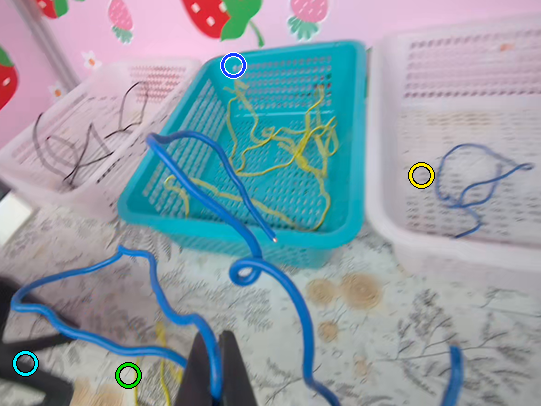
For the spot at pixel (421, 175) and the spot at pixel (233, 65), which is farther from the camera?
The spot at pixel (233, 65)
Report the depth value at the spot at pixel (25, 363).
Approx. 0.162 meters
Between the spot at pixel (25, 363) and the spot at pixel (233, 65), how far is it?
Approx. 0.487 meters
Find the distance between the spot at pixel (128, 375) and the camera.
Approx. 0.322 meters
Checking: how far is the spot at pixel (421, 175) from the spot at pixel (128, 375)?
Approx. 0.411 meters
